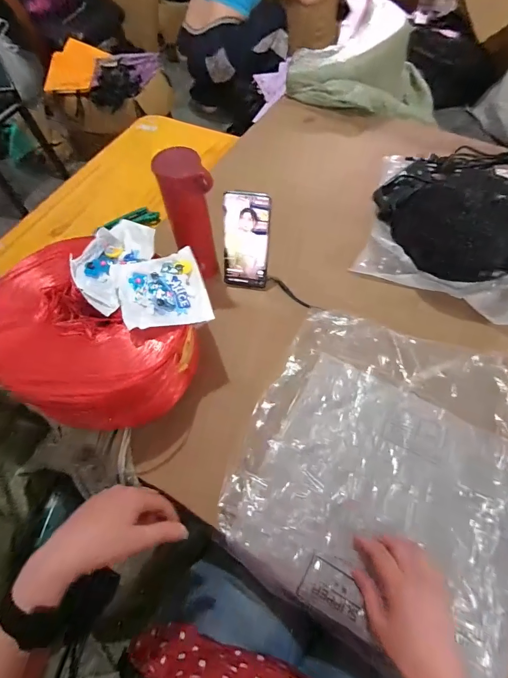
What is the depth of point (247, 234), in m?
0.596
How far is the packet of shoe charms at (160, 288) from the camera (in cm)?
48.4
